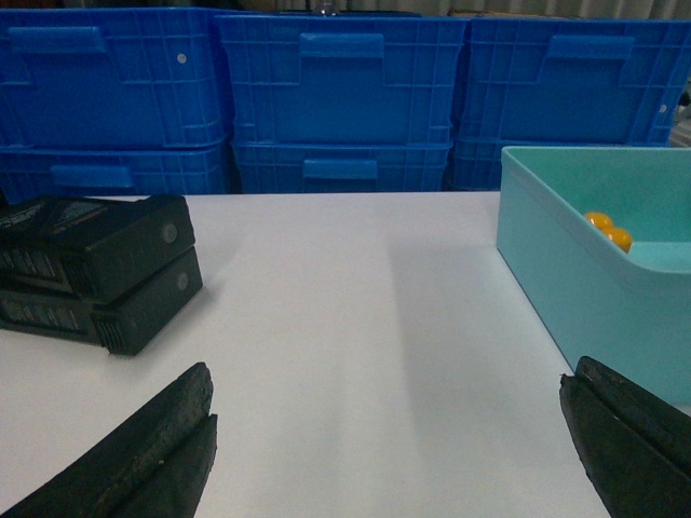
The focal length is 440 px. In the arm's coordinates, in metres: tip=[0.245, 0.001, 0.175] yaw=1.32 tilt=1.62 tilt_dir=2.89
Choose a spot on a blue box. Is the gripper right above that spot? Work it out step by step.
Blue box: pixel (583, 269)
Spot straight below the gripper: below the image
Gap right in the image ≈ 0.129 m
Gap up in the image ≈ 0.156 m
Image right, in the arm's axes = (cos(yaw), sin(yaw)) = (cos(1.32), sin(1.32)) = (0.248, 0.969)
Image up, in the arm's axes = (-sin(yaw), cos(yaw)) = (-0.969, 0.248)
Move = gap right × image right + gap up × image up = 0.129 × (0.248, 0.969) + 0.156 × (-0.969, 0.248) = (-0.119, 0.164) m
New position = tip + move = (0.245, 0.001) + (-0.119, 0.164) = (0.126, 0.165) m
Length of the move = √((-0.119)² + 0.164²) = 0.203 m
Lined up (within 0.02 m)? 0.203 ≥ 0.02, so no
